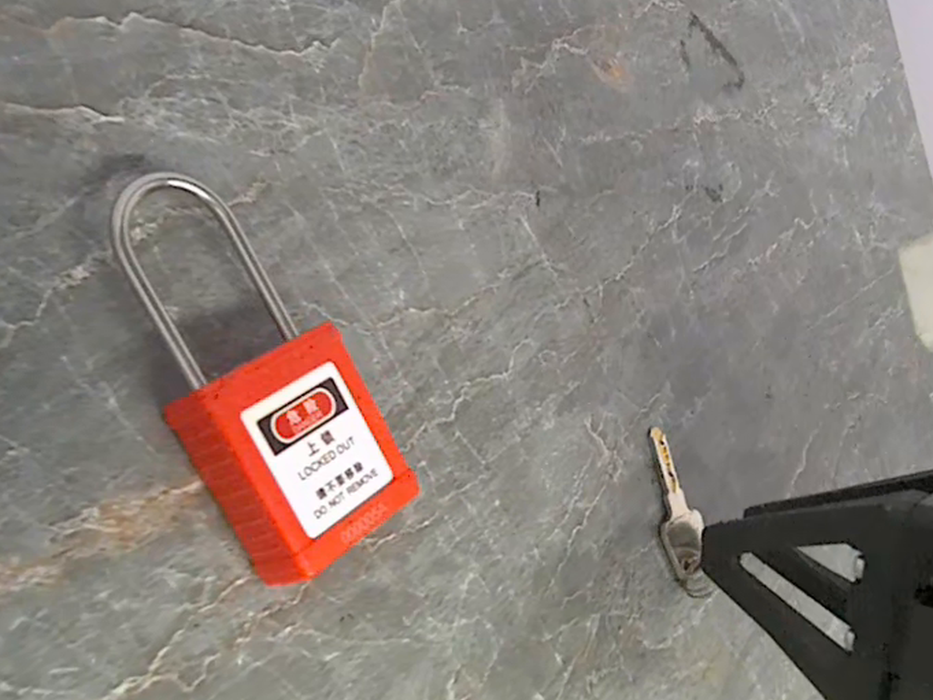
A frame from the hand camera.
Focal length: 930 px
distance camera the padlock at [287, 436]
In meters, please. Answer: 0.207 meters
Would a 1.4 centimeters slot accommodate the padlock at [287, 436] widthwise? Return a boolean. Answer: false
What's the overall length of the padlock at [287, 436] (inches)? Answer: 3.7 inches
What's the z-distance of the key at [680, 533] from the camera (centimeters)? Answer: 33.6 centimeters
